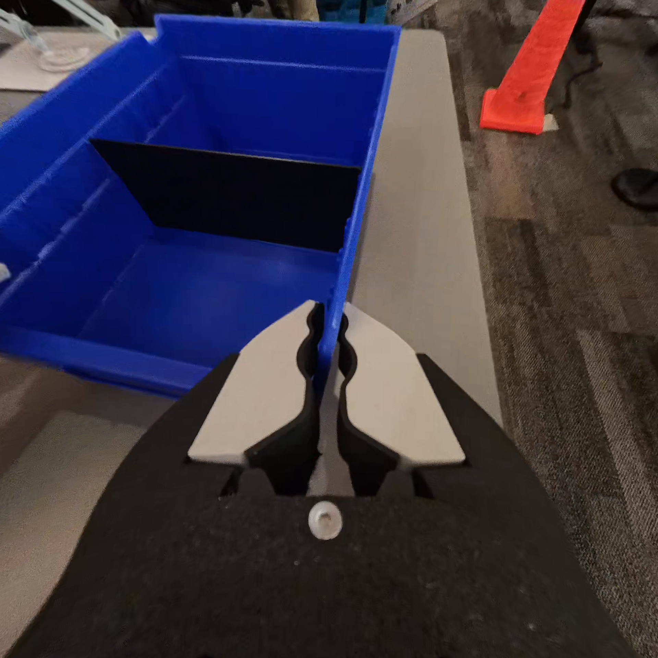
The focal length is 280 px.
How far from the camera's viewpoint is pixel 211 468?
0.198ft

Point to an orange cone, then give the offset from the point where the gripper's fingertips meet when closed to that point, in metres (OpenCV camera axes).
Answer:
(527, 71), offset (0.897, -1.154, 1.105)

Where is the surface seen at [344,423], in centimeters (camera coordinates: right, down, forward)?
(0.4, 2.4, 7.1)

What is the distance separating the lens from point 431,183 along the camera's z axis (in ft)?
0.943

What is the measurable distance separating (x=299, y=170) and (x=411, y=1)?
2268 millimetres

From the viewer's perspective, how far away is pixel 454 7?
201.0 centimetres

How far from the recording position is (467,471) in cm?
6.1

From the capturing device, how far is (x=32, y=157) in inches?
6.64

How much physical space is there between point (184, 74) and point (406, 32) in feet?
1.249

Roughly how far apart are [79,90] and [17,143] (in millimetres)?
61

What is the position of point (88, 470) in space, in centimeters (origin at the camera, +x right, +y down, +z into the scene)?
(-15.7, 9.2, 18.0)

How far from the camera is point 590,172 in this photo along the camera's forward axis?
49.72 inches

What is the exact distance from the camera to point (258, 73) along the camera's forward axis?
25.0 cm

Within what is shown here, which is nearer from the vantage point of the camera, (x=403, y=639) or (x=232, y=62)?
(x=403, y=639)

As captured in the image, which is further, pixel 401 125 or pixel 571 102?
pixel 571 102

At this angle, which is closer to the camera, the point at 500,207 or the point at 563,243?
the point at 563,243

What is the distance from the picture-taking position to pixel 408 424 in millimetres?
71

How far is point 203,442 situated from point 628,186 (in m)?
1.819
